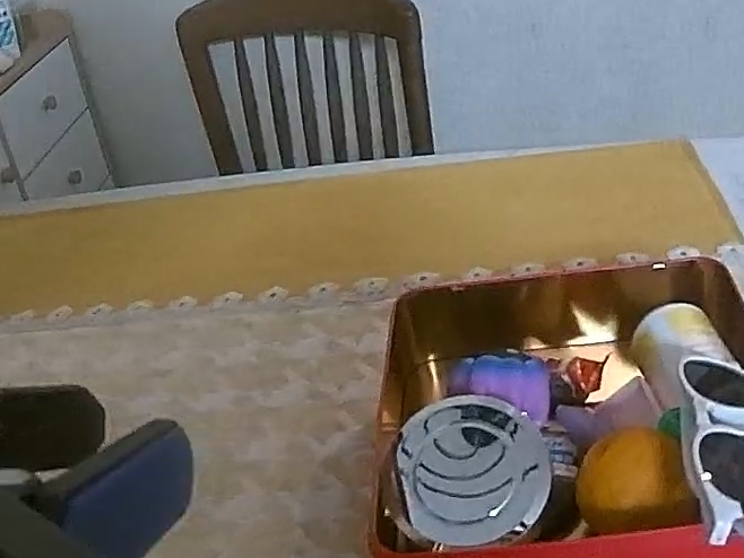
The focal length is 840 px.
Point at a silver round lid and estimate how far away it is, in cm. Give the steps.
Location: (472, 460)
Edge pixels: (399, 484), (548, 456)
Span in pixels = sqrt((548 - 399)**2 + (484 - 456)**2) = 152 px
True span ~ 6.5 cm
Depth = focal length * true span / span in pixels = 840 * 6.5 / 152 = 35.9 cm
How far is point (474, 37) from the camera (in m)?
1.339
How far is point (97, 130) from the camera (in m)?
1.388
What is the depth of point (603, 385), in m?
0.431
